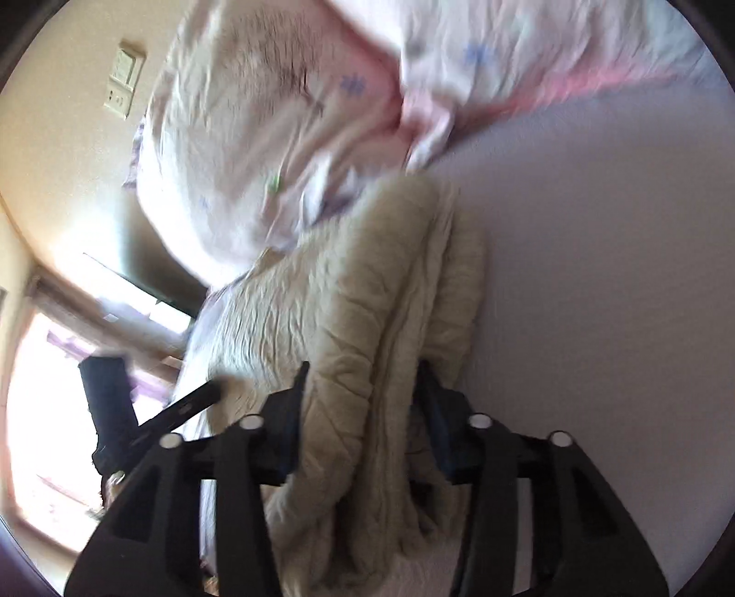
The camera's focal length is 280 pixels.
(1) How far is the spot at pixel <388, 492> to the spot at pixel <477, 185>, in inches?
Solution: Roughly 7.2 inches.
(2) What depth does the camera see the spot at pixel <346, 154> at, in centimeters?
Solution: About 23.9 centimeters.
